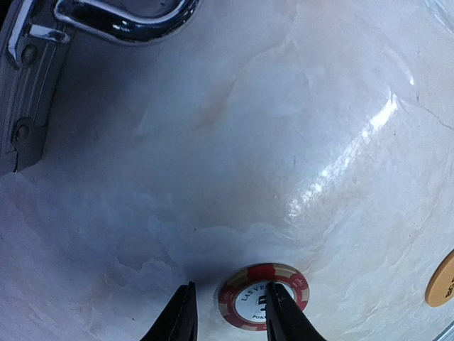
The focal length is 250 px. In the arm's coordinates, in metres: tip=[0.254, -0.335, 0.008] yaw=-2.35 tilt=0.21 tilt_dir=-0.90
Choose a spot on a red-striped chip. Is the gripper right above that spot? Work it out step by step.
Red-striped chip: at (242, 294)
Going straight down, the gripper lands at: (230, 292)
Gap right in the picture ≈ 0.006 m
Gap up in the picture ≈ -0.001 m
Picture right, in the arm's axes = (cos(yaw), sin(yaw)) = (cos(-2.35), sin(-2.35)) = (-0.703, -0.711)
Picture up, in the arm's axes = (-sin(yaw), cos(yaw)) = (0.711, -0.703)
Move = gap right × picture right + gap up × picture up = 0.006 × (-0.703, -0.711) + (-0.001) × (0.711, -0.703) = (-0.005, -0.004) m
Goal = tip + move = (0.254, -0.335) + (-0.005, -0.004) = (0.249, -0.339) m
Distance to move = √((-0.005)² + (-0.004)²) = 0.006 m
Lined up (within 0.02 m)? 0.006 < 0.02, so yes
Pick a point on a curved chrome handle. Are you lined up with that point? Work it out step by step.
Curved chrome handle: at (100, 19)
Going straight down, the gripper lands at: (230, 292)
Gap right in the picture ≈ -0.031 m
Gap up in the picture ≈ 0.097 m
Picture right, in the arm's axes = (cos(yaw), sin(yaw)) = (cos(-2.35), sin(-2.35)) = (-0.703, -0.711)
Picture up, in the arm's axes = (-sin(yaw), cos(yaw)) = (0.711, -0.703)
Move = gap right × picture right + gap up × picture up = -0.031 × (-0.703, -0.711) + 0.097 × (0.711, -0.703) = (0.091, -0.046) m
Goal = tip + move = (0.254, -0.335) + (0.091, -0.046) = (0.345, -0.381) m
Distance to move = √(0.091² + (-0.046)²) = 0.102 m
Lined up (within 0.02 m)? 0.102 ≥ 0.02, so no
